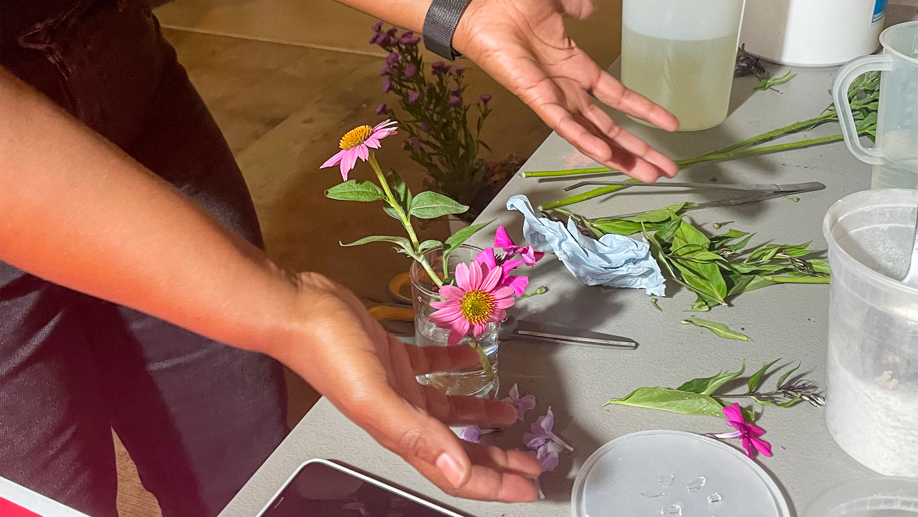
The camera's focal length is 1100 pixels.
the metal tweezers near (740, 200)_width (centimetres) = 1.7
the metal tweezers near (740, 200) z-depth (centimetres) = 91.3
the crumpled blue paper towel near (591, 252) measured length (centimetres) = 13.2
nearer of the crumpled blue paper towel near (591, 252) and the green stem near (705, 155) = crumpled blue paper towel
